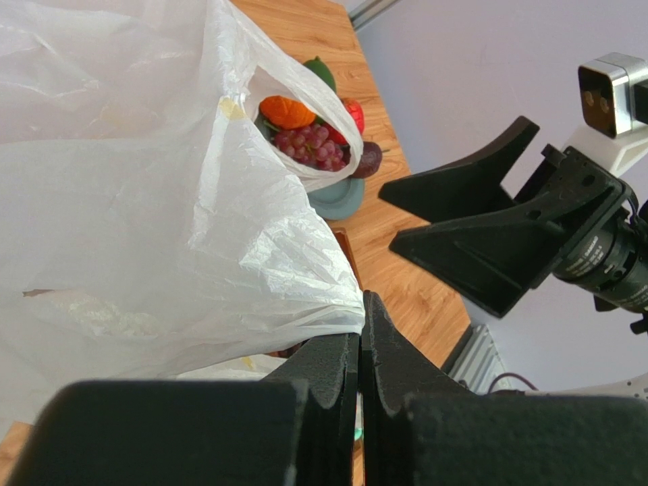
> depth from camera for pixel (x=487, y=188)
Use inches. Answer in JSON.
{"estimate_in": 12.4}
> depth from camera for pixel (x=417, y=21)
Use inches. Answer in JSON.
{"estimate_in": 33.9}
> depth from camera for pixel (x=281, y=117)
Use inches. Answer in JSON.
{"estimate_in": 21.0}
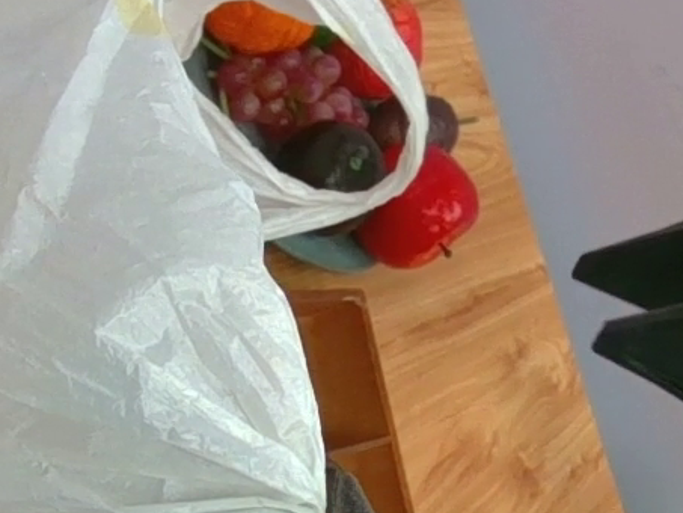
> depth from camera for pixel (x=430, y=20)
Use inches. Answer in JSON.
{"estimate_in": 32.9}
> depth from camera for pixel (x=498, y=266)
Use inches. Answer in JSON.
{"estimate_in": 32.4}
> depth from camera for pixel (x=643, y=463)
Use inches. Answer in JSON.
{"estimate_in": 36.5}
